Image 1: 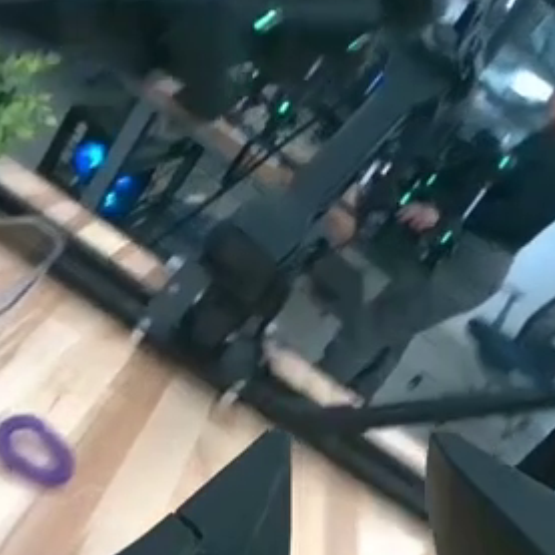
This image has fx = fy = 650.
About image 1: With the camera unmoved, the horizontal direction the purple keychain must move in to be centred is right.
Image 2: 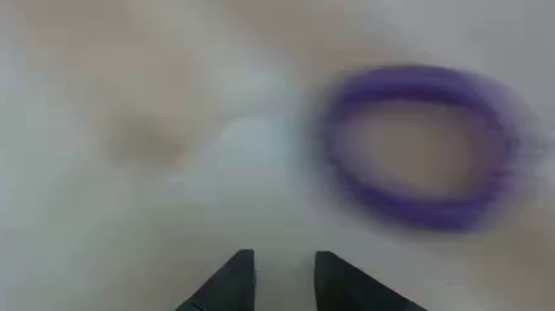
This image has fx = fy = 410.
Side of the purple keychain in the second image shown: right.
